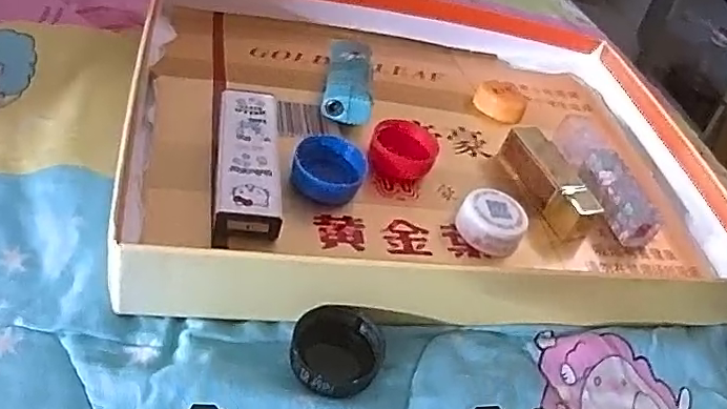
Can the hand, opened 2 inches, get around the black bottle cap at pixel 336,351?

Yes

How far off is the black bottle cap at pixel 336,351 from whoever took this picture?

204 millimetres

